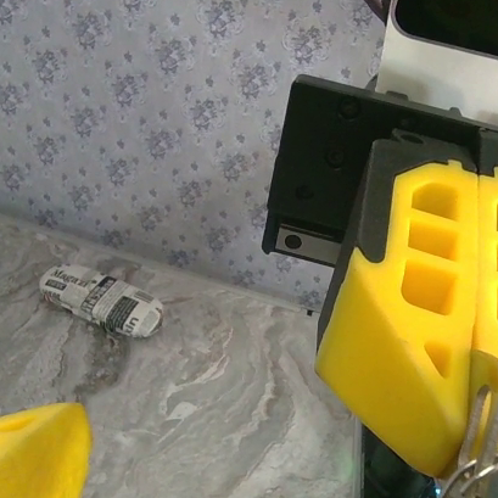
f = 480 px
**What does the crumpled printed paper wad measure across? Round it.**
About 6 cm

**Based on this photo, what's the distance between the crumpled printed paper wad @ (101,301) and the thin silvery metal key @ (487,402)? Round it.**
About 58 cm

**If you measured the crumpled printed paper wad with a tape, what would you get along its longest side? Round it.**
About 16 cm

**Depth to the crumpled printed paper wad, please. Round it.**
About 59 cm

**how far away is the thin silvery metal key from the camera in this shot
Round it.**
About 8 cm

